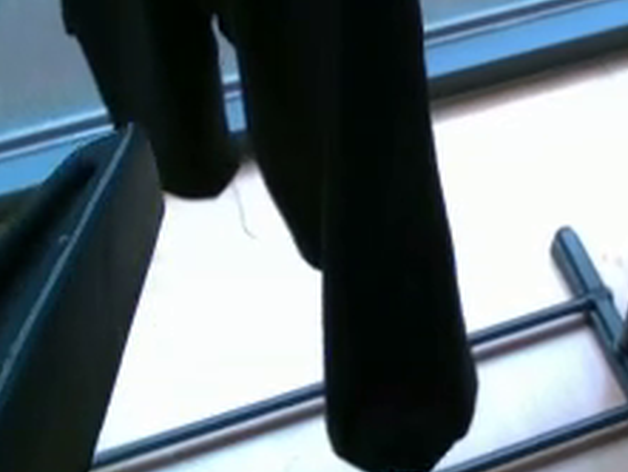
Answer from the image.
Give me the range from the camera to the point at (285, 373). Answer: Somewhere near 1367 millimetres.
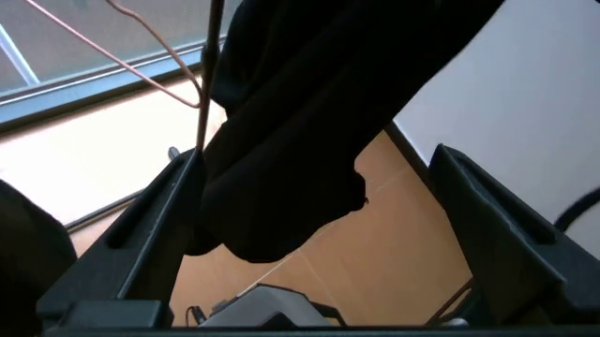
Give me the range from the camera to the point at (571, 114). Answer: Somewhere near 1164 millimetres.
